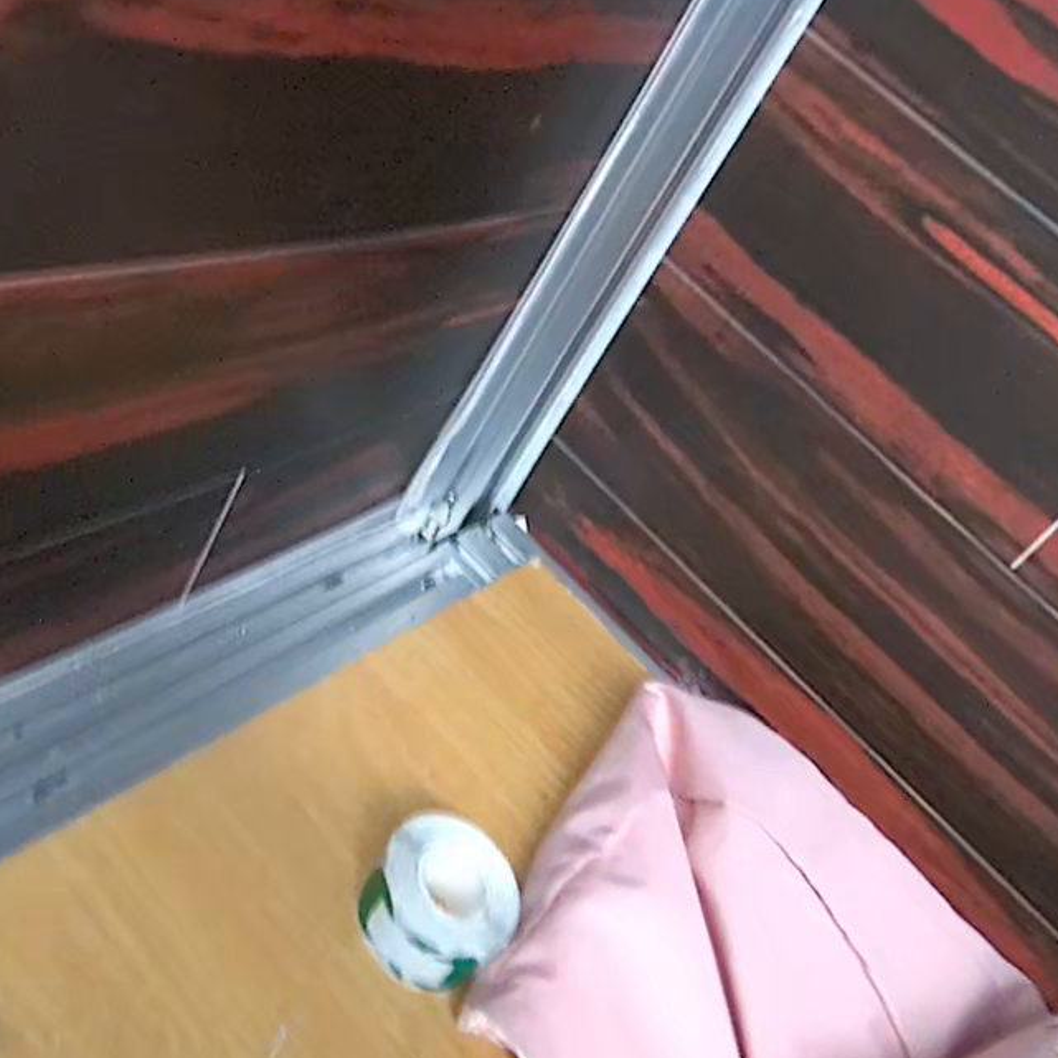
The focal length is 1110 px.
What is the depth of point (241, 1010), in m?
0.36
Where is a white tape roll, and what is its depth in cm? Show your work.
Location: (443, 885)
Edge pixels: (378, 960), (495, 843)
Apparent span = sqrt((495 - 378)**2 + (960 - 843)**2) = 165 px
True span ~ 6.0 cm
Distance = focal length * true span / apparent span = 1110 * 6.0 / 165 = 40.4 cm
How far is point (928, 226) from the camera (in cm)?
48.2
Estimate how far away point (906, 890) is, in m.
0.48
